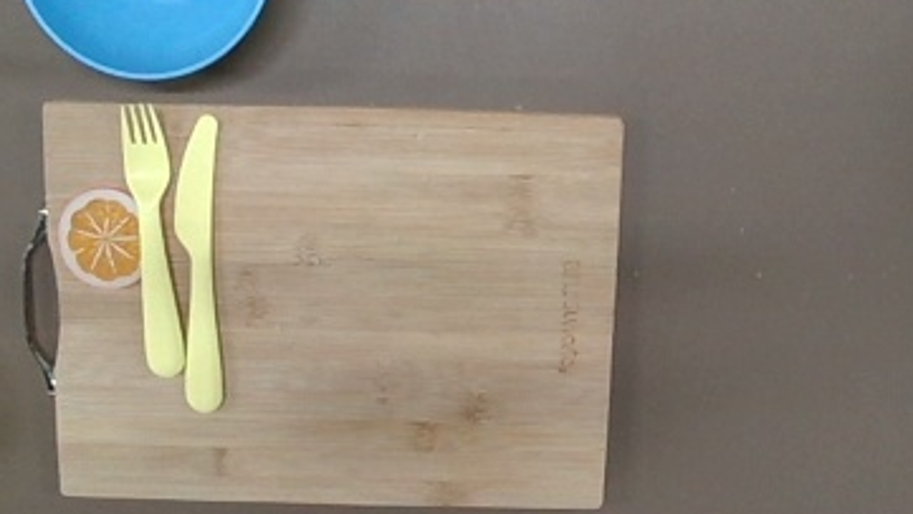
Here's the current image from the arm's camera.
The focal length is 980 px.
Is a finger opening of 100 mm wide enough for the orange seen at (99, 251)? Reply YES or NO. YES.
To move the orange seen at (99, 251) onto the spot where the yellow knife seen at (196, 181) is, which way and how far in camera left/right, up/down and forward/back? Right: 57 mm; up: 40 mm; back: 6 mm.
